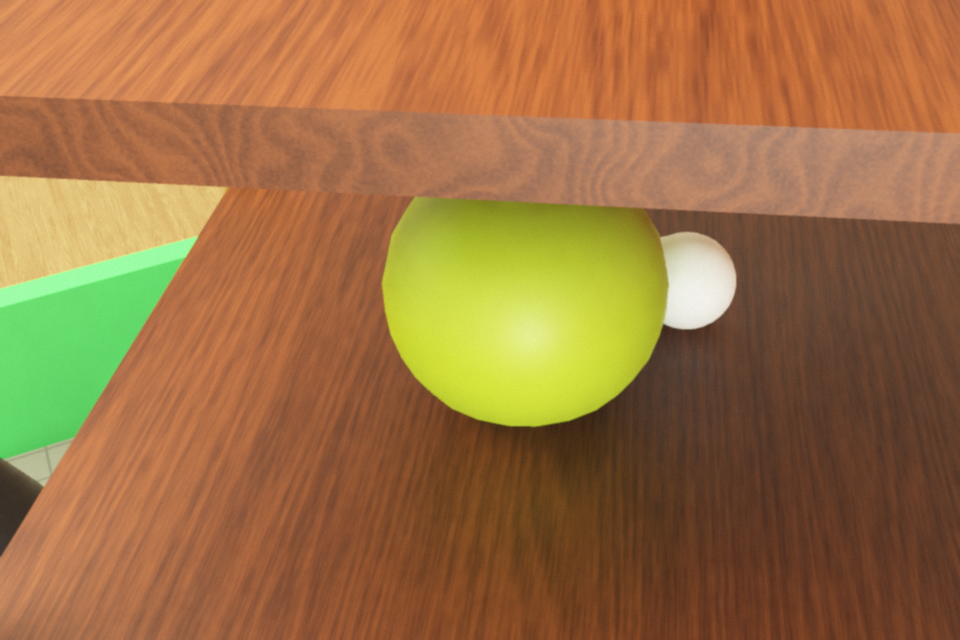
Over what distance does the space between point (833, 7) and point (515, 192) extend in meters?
0.058

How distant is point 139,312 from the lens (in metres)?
0.706

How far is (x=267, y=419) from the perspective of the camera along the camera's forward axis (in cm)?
30.6

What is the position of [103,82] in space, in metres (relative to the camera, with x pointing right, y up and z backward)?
(-0.052, 0.033, -0.150)

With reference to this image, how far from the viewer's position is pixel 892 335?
12.79 inches

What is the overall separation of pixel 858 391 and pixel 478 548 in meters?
0.119

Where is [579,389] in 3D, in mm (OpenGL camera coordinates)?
(24, -17, -267)

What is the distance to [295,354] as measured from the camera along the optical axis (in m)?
0.328

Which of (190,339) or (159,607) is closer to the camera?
(159,607)

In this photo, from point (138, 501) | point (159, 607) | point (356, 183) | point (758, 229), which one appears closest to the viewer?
point (356, 183)

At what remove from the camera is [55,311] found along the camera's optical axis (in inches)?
26.77

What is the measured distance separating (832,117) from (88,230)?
2.442m

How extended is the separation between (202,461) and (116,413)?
0.114 feet

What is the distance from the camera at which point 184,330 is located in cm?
33.8

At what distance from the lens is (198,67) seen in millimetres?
153

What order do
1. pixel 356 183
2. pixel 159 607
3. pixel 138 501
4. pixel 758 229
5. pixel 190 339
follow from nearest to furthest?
pixel 356 183 → pixel 159 607 → pixel 138 501 → pixel 190 339 → pixel 758 229

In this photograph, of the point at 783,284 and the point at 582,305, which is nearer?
the point at 582,305

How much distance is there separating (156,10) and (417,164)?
0.183 feet

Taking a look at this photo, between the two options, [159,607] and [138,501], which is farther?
[138,501]

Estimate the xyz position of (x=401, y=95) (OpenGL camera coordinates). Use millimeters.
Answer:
(-10, 30, -144)

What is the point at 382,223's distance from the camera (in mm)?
382

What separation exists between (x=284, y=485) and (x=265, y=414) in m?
0.029

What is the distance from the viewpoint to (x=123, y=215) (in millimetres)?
2440
